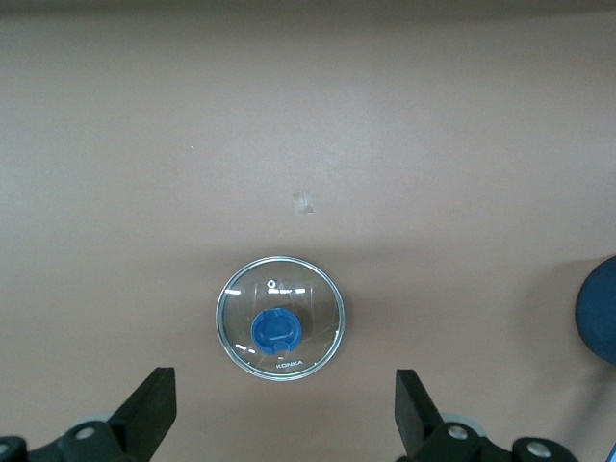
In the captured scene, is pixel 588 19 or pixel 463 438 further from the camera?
pixel 588 19

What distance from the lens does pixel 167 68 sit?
469 mm

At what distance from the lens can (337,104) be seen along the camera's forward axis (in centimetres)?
47.3

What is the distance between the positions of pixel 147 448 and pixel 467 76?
50.7cm

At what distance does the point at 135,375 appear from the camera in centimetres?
51.1

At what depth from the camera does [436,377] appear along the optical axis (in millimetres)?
510

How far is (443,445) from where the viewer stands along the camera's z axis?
0.323ft

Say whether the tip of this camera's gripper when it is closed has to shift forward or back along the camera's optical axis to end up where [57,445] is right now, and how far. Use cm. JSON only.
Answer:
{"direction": "back", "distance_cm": 6.3}

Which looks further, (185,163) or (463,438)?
(185,163)

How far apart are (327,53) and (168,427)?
451 mm

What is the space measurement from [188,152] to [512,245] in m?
0.442

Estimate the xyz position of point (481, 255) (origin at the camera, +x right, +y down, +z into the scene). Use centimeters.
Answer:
(22.6, 2.7, 49.3)

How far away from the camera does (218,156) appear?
1.576 ft

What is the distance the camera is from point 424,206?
486 mm

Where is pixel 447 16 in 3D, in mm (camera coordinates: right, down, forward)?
(170, -273, 462)

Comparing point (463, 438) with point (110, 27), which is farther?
point (110, 27)

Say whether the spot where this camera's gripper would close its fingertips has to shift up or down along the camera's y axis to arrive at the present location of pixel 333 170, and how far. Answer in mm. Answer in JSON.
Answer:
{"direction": "up", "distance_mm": 145}

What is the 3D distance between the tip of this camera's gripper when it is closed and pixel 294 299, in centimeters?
33.6

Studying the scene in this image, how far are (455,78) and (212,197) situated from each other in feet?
1.136

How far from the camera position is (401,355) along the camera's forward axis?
0.507 meters

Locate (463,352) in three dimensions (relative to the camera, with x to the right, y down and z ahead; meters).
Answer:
(0.208, 0.160, 0.506)

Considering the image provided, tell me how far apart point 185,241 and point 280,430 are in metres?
0.294

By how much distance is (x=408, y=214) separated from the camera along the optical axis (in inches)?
19.18

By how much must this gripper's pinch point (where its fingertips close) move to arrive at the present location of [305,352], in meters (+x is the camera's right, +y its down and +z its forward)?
(0.003, 0.098, 0.342)

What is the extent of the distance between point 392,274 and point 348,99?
0.234 metres
